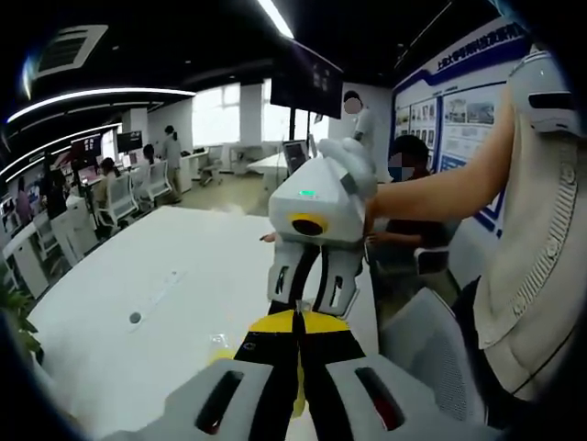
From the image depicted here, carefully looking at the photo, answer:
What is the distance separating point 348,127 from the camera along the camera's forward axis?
413.7cm

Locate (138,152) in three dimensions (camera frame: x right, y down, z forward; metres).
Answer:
(-2.923, -1.244, 2.546)

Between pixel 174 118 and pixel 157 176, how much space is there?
3.62 m

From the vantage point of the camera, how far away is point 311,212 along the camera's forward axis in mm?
129

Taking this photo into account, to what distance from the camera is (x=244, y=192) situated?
147.87 inches

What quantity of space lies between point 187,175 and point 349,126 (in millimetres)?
3902

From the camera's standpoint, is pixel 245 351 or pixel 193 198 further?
pixel 193 198

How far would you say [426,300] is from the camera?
293 millimetres

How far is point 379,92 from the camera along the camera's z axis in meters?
3.52

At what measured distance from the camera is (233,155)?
15.664 ft

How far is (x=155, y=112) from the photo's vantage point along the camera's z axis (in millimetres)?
4483

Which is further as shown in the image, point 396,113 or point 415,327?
point 396,113

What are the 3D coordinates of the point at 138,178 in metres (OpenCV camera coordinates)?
(-2.452, -0.642, 2.205)

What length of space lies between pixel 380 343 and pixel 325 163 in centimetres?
42.0

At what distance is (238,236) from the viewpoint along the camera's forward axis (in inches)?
29.75

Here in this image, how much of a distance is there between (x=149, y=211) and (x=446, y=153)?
13.980ft

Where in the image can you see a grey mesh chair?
(426, 344)

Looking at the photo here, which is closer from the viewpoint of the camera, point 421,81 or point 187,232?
point 187,232
